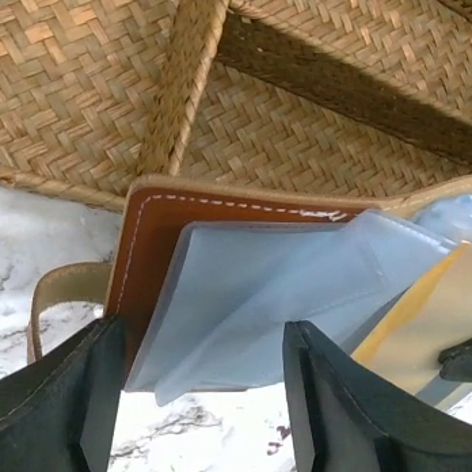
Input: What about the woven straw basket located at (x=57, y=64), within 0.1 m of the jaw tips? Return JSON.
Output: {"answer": false}
